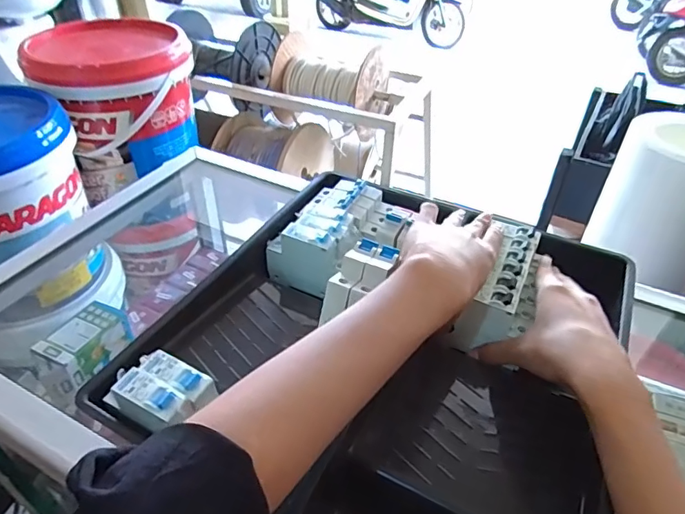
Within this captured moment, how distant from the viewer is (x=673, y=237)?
37.74 inches

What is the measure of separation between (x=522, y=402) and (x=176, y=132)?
3.188ft

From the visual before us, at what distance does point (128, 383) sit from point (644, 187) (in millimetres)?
1002

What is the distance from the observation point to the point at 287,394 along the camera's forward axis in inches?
8.54

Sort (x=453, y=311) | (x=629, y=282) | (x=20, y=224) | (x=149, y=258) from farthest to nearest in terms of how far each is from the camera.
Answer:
(x=149, y=258)
(x=20, y=224)
(x=629, y=282)
(x=453, y=311)

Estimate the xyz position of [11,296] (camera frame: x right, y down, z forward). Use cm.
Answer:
(-32.5, 3.9, 47.8)

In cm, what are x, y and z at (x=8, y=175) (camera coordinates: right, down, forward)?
(-50.7, -12.4, 74.0)

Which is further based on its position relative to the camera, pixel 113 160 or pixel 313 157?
pixel 313 157

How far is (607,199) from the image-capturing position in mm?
1022

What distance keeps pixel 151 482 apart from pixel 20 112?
34.75 inches

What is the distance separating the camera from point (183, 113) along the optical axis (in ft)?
3.519

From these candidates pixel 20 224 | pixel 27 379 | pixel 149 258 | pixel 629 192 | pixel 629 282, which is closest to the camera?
pixel 629 282

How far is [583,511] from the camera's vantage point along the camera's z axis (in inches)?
10.68

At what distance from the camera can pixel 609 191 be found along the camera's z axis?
3.329 feet

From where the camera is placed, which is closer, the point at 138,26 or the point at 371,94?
the point at 138,26

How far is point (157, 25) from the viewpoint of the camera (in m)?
1.053

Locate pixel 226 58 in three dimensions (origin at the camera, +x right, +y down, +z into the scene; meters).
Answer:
(-0.377, -0.646, 1.586)

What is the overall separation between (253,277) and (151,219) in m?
0.806

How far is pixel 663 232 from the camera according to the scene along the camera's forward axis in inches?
37.90

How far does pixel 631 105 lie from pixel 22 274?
175.4cm

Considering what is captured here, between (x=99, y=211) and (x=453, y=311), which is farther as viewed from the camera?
(x=99, y=211)

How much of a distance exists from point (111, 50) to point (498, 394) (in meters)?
1.007

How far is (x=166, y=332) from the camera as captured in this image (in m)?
0.355
